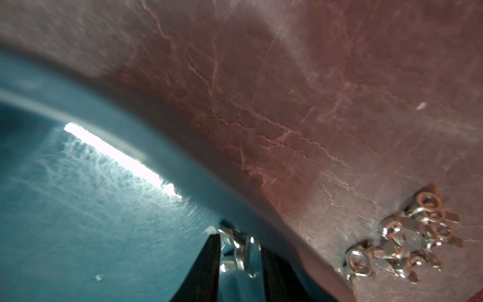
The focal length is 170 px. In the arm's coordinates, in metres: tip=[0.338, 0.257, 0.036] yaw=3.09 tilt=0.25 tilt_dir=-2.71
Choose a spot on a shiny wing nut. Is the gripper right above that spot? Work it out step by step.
Shiny wing nut: pixel (236, 251)
Spot straight below the gripper: (231, 211)
Offset right in the image ≈ 0.001 m
Offset up in the image ≈ -0.021 m
Image right, in the arm's axes = (cos(yaw), sin(yaw)) = (cos(3.09), sin(3.09)) = (-0.999, 0.052)
Image up, in the arm's axes = (-sin(yaw), cos(yaw)) = (-0.052, -0.999)
Move = offset right * image right + offset up * image up = 0.001 * (-0.999, 0.052) + (-0.021) * (-0.052, -0.999) = (0.000, 0.021) m
New position = tip + move = (0.338, 0.257) + (0.000, 0.021) = (0.338, 0.278) m
Length of the move = sqrt(0.000^2 + 0.021^2) = 0.021 m
Lined up (within 0.02 m)? 0.021 >= 0.02, so no
